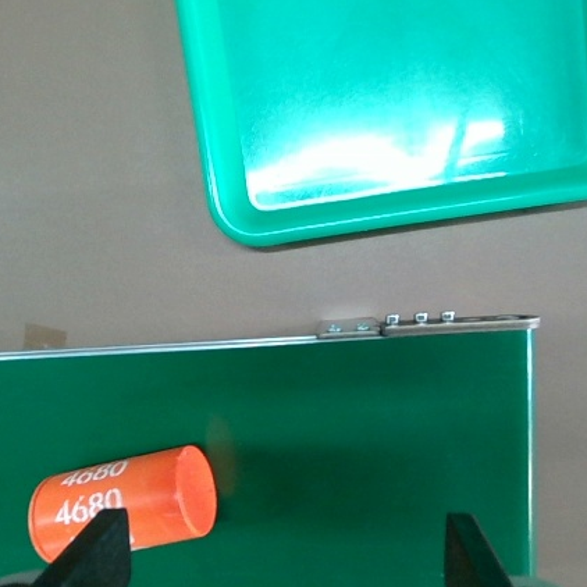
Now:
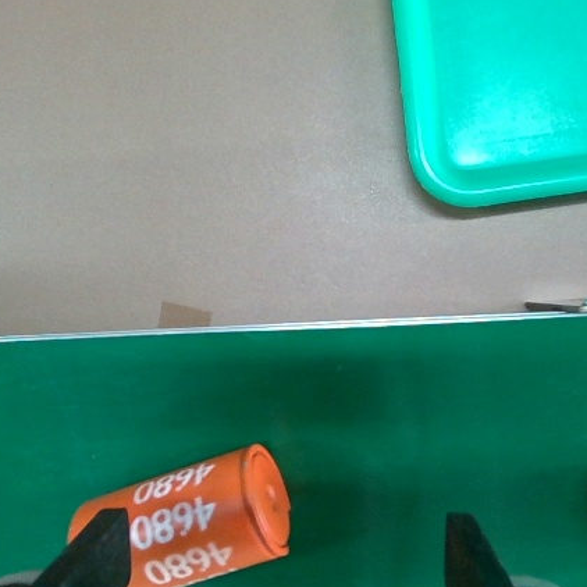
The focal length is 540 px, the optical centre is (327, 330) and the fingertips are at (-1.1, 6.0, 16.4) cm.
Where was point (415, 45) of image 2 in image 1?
[207, 114]
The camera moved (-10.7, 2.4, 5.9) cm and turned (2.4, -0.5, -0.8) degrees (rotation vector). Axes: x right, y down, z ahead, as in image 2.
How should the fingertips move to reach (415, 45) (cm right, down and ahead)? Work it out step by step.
In image 1: (207, 114)
Lens distortion: small
Without the rotation = (207, 114) rotated by (-2.4, 0.5, 0.8) degrees = (217, 139)
Disparity in x = 217 - 415 = -198 px
Pixels from centre = 217 - 327 = -110 px
Depth = (focal length · move right - pixels from centre · move ahead) / disparity = (540 · (-10.7) - (-110) · 5.9) / (-198) = (-5778 - (-649)) / (-198) = -5129 / (-198) = 25.9 cm
Right of the camera = (x - centre x) · depth / focal length = (415 - 327) · 25.9 / 540 = 4.2 cm
Down from the camera = (y - centre y) · depth / focal length = (45 - 330) · 25.9 / 540 = -13.7 cm
Offset = (right, down, depth) - fingertips = (4.2, -13.7, 25.9) - (-1.1, 6.0, 16.4) = (5.3, -19.7, 9.5) cm
Between the fingers? no
